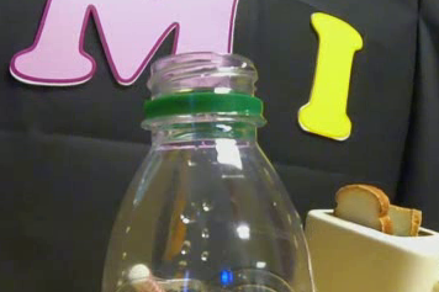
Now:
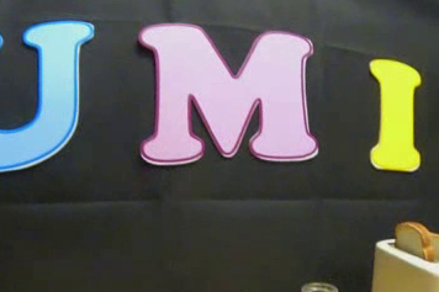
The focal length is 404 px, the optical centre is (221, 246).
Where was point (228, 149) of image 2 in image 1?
[126, 76]
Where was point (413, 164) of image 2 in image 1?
[343, 132]
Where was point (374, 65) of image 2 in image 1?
[315, 18]
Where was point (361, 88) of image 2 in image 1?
[298, 38]
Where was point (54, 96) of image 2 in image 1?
out of view
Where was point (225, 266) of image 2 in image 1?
[98, 230]
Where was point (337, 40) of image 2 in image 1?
out of view
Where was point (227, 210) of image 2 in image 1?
[112, 154]
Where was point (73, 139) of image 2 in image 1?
out of view
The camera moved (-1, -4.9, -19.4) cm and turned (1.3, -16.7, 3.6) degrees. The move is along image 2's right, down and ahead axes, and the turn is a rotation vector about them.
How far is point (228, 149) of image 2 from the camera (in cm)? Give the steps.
In image 1: (126, 76)
Lens distortion: too large to triangulate
Depth ≈ 72.1 cm
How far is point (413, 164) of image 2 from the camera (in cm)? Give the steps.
In image 1: (343, 132)
Lens distortion: too large to triangulate
Depth ≈ 89.2 cm
